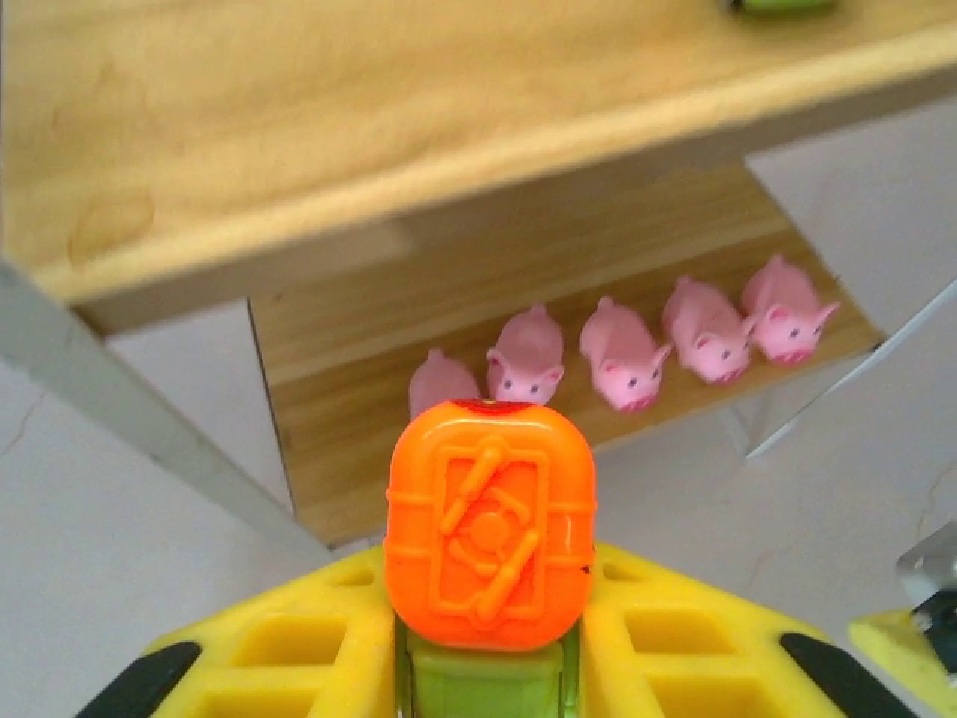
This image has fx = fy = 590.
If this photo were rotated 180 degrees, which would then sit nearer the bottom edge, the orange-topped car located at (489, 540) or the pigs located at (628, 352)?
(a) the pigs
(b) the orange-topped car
(a) the pigs
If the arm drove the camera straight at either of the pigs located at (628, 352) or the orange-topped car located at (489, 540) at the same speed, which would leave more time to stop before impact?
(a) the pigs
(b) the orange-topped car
(a) the pigs
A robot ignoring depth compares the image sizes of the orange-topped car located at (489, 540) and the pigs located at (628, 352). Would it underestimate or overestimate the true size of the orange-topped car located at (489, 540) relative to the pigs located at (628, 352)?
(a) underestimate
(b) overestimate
(b) overestimate
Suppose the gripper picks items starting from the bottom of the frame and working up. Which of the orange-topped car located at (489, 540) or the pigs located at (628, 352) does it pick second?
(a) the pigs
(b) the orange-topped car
(a) the pigs
